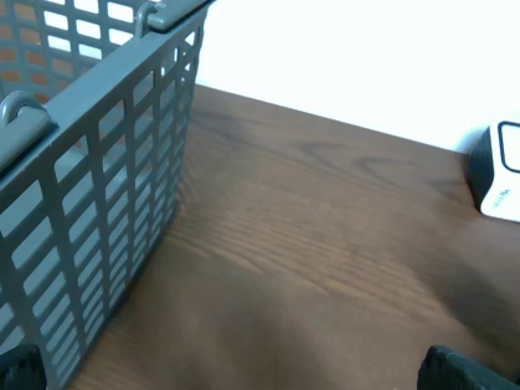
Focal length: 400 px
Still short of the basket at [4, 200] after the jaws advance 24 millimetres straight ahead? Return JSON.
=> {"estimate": true}
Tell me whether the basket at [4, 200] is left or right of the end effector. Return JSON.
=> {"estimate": "left"}
